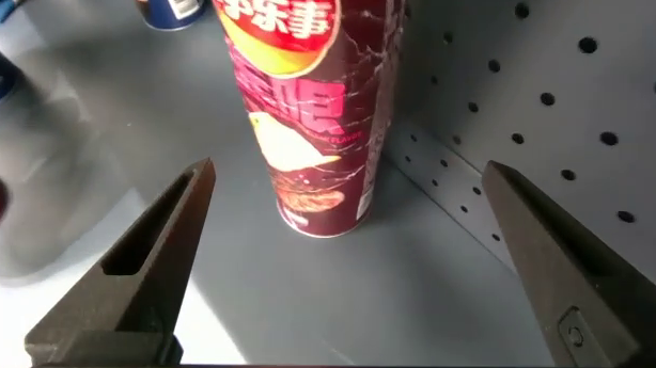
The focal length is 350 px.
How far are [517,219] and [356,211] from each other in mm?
121

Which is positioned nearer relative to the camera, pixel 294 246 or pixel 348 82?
pixel 348 82

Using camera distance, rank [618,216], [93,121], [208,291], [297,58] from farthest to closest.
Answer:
[93,121] → [208,291] → [618,216] → [297,58]

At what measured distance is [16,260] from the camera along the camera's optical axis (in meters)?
0.236

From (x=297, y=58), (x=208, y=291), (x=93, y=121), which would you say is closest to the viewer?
(x=297, y=58)

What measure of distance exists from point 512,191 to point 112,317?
0.105 metres

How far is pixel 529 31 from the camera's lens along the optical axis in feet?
0.420

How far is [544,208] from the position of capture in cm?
9.5

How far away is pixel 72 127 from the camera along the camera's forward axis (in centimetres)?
29.0

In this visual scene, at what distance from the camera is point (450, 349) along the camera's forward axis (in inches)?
8.13

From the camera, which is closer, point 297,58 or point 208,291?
point 297,58

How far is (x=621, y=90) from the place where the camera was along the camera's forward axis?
0.116 metres

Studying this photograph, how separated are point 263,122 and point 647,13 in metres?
0.131

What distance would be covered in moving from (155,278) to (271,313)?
0.154m

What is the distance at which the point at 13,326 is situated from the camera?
0.711 feet

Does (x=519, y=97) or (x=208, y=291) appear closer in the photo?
(x=519, y=97)

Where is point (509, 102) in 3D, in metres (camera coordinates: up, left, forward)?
(0.036, -0.080, 0.153)

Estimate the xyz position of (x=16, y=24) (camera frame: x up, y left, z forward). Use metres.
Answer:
(0.167, 0.324, 0.357)

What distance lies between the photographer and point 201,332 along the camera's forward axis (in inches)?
8.49

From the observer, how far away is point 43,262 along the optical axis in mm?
236

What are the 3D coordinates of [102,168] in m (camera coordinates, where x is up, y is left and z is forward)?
(0.013, 0.177, 0.270)

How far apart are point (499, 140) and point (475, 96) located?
25mm
